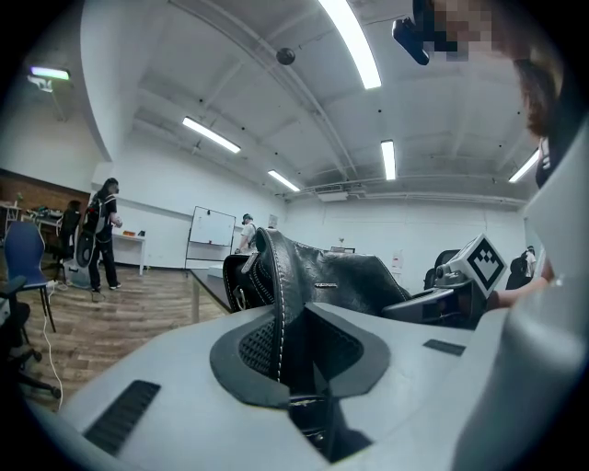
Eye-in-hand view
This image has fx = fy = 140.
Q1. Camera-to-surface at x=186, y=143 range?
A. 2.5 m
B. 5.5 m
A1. A

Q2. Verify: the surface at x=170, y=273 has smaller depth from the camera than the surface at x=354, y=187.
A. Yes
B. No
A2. A

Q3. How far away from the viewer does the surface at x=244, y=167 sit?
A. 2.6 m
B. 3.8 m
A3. B

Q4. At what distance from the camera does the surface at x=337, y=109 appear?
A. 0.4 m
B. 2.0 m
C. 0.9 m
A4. B

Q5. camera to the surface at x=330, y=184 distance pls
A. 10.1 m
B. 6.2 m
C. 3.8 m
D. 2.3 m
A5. C

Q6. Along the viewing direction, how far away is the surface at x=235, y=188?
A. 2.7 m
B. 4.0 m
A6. B

